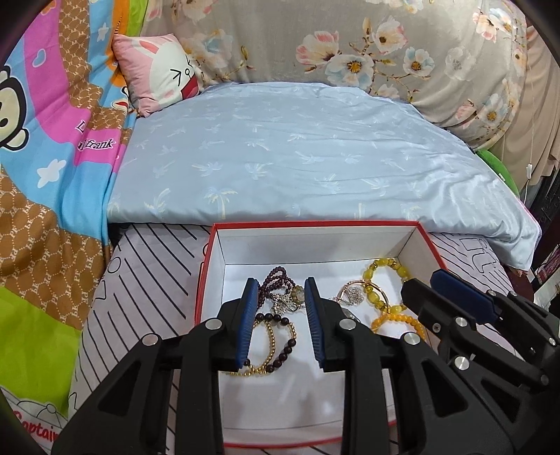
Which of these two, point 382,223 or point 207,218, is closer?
point 382,223

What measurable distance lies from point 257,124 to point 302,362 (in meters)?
0.460

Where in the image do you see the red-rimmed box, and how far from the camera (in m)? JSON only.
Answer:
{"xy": [428, 241], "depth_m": 0.195}

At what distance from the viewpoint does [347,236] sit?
217 millimetres

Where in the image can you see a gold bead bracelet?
(273,341)

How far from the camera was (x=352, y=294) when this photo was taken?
0.706 feet

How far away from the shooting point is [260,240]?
212 millimetres

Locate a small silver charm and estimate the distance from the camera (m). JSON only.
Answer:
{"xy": [284, 302], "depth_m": 0.202}

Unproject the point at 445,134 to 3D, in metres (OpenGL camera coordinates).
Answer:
(0.772, 0.434, -0.710)

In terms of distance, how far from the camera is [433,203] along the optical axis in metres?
0.290

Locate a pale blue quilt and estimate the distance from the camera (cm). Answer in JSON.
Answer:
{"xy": [298, 157], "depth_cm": 34.9}

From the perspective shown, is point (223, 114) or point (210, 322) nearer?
point (210, 322)

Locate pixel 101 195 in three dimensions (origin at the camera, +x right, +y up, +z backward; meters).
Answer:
(-0.270, 0.049, -0.241)

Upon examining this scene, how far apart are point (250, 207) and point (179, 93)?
66.5 cm

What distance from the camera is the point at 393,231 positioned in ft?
0.714

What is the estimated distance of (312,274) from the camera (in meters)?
0.233

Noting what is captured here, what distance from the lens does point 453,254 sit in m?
0.255

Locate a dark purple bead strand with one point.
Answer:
[276, 280]

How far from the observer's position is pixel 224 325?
76 mm

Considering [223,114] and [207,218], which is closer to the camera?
[207,218]

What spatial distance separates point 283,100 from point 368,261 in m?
0.619

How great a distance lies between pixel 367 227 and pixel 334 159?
0.190 m
